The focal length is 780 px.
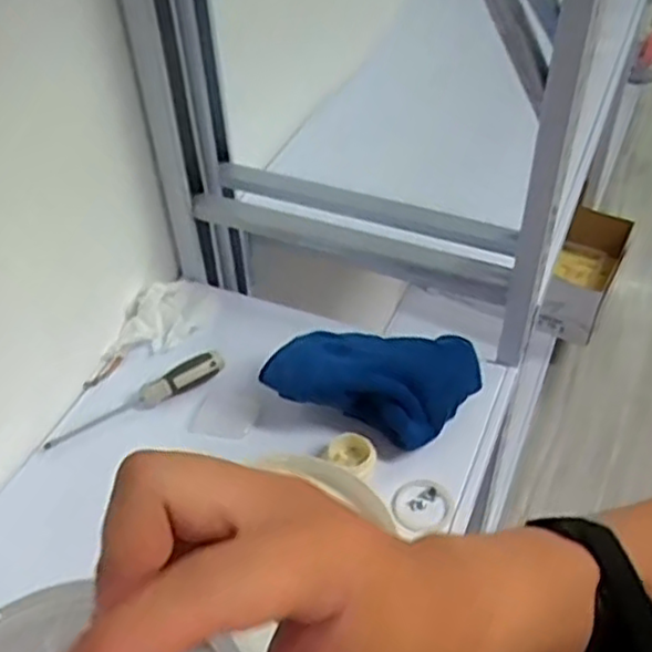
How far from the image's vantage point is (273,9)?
2.748 ft

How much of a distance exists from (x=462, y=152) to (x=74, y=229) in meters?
0.41

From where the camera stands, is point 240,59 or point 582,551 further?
point 240,59

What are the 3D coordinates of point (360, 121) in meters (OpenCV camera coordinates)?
(0.039, -0.227, 0.887)

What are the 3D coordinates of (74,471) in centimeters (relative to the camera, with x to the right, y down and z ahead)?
(-24.0, 14.0, 75.9)

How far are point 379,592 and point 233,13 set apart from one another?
0.78 m

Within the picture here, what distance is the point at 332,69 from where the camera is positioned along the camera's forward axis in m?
0.85

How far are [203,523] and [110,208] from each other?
65.4 centimetres

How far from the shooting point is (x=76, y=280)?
818mm

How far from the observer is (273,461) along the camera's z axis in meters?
0.70

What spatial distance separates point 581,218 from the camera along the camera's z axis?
1.98 m

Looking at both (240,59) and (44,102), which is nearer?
(44,102)

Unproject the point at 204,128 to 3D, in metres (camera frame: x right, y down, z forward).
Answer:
(-0.128, -0.207, 0.853)

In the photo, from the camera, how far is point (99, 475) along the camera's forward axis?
29.89 inches

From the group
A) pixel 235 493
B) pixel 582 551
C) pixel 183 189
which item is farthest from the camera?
pixel 183 189

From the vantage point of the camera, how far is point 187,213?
890 mm

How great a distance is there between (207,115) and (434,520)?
1.570 feet

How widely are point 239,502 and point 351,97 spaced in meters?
0.71

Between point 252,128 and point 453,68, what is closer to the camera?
point 453,68

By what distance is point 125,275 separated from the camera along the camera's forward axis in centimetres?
85.0

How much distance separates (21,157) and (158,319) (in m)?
0.21

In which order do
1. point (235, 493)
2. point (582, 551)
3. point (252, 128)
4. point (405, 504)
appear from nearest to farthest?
1. point (235, 493)
2. point (582, 551)
3. point (405, 504)
4. point (252, 128)

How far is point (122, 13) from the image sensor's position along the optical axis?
0.73 metres
